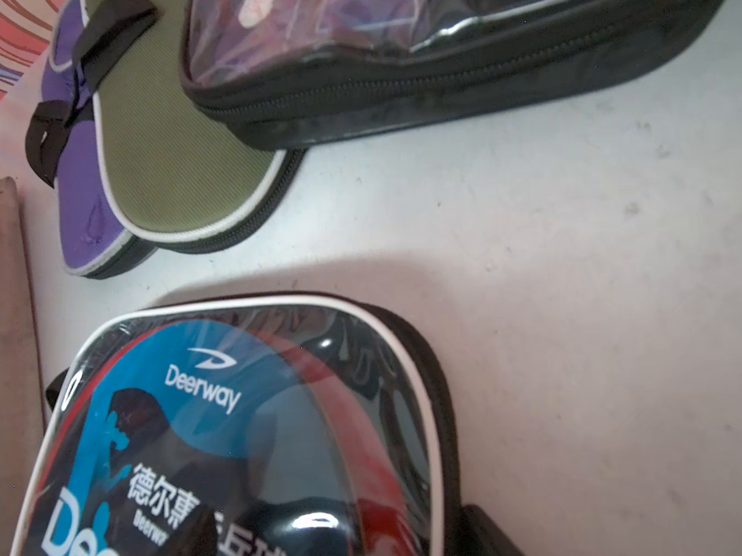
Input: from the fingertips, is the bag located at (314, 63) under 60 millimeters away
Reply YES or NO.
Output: NO
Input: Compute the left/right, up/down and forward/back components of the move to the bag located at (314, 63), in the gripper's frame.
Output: 7 millimeters left; 101 millimeters up; 64 millimeters forward
